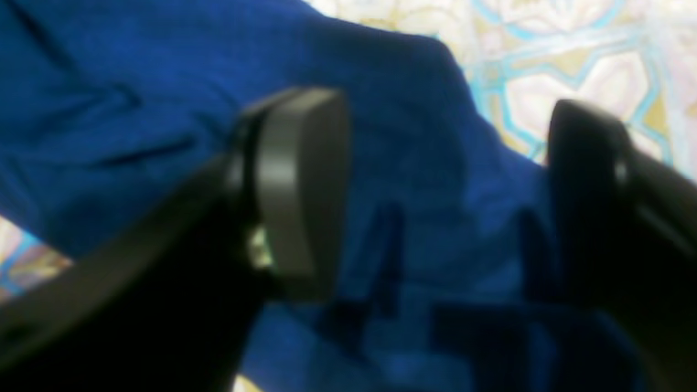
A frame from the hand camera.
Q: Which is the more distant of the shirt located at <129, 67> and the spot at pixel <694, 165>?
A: the shirt located at <129, 67>
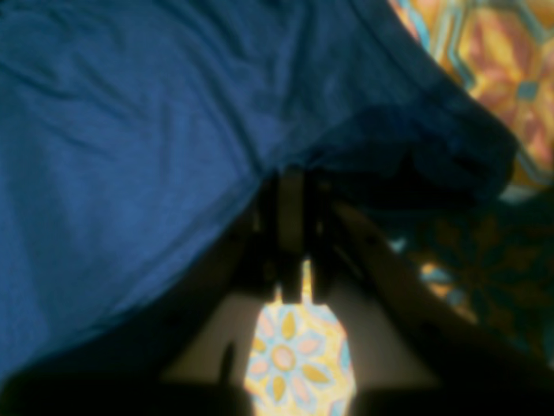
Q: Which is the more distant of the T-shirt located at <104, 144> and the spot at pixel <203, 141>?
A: the T-shirt located at <104, 144>
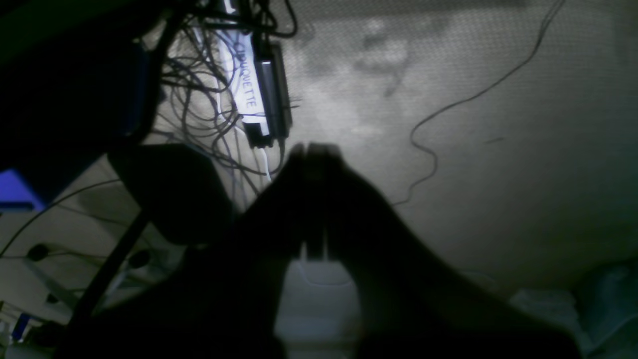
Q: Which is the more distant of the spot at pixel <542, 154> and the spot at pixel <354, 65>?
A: the spot at pixel <542, 154>
